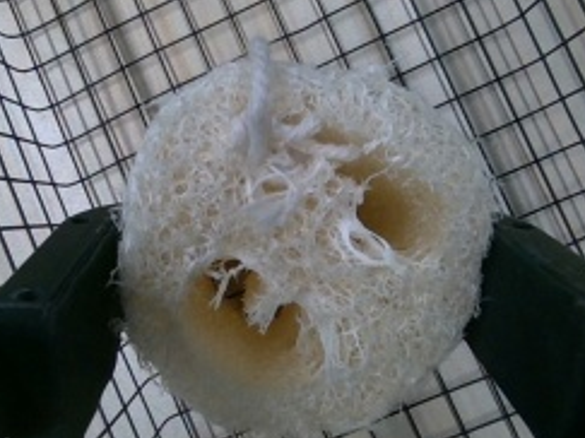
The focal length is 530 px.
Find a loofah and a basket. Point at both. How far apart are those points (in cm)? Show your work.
Loofah: at (309, 203), depth ≈ 6.8 cm
Basket: at (8, 25), depth ≈ 17.3 cm
Gap in the image plane ≈ 10.4 cm
Depth gap = 17.3 - 6.8 = 10.5 cm
Distance = √(gap in the image plane² + depth gap²) = √(10.4² + 10.5²) = 14.8 cm
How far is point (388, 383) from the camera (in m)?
0.07
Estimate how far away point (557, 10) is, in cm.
15.4
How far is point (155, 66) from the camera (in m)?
0.17
